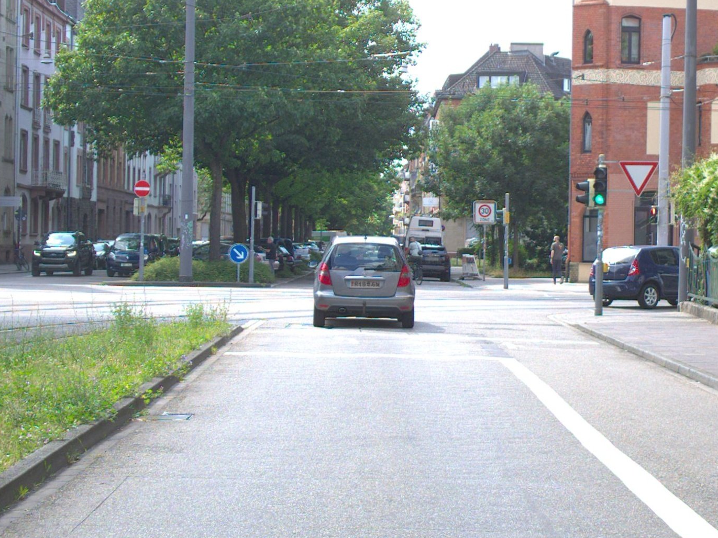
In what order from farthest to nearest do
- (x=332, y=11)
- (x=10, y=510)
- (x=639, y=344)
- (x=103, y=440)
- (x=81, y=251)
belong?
(x=81, y=251) > (x=332, y=11) > (x=639, y=344) > (x=103, y=440) > (x=10, y=510)

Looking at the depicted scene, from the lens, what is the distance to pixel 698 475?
40.1ft

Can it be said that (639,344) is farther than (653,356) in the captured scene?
Yes

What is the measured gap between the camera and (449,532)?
376 inches

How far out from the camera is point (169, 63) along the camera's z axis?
63.3 metres

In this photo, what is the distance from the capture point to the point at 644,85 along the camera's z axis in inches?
2716

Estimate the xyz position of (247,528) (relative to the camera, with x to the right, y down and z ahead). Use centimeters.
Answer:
(-60, 138, 961)

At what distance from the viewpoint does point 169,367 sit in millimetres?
18366

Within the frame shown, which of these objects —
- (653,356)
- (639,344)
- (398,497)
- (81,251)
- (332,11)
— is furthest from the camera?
(81,251)

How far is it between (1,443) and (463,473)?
10.0ft

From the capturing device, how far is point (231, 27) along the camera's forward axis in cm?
6929

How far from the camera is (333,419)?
15.5 metres

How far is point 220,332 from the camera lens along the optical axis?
2437 cm

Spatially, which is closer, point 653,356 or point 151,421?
point 151,421

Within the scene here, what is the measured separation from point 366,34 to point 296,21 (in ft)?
22.3

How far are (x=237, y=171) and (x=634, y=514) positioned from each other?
57.9 m

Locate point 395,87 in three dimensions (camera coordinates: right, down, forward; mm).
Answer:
(1526, -7622, 75828)

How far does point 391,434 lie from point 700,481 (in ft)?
9.95

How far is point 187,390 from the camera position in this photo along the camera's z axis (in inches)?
711

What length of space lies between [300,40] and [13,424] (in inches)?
2269

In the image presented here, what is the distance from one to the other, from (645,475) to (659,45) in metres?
58.6

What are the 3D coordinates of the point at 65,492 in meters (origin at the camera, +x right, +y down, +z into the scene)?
(-1.79, 1.36, 10.97)

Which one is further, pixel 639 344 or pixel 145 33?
pixel 145 33
